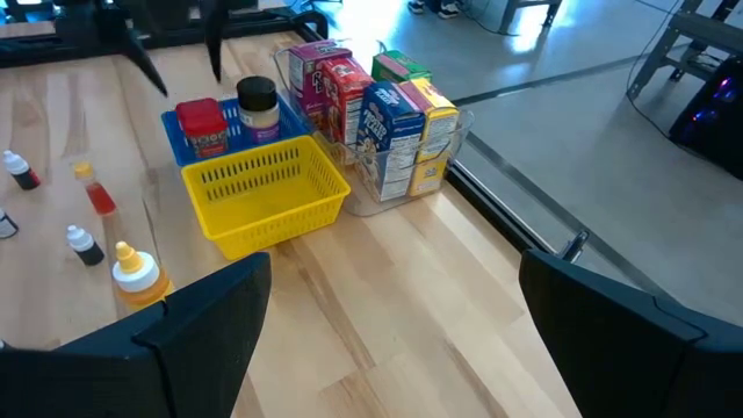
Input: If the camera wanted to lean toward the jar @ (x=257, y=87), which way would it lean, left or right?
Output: left
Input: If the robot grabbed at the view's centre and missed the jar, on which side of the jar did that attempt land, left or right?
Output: right
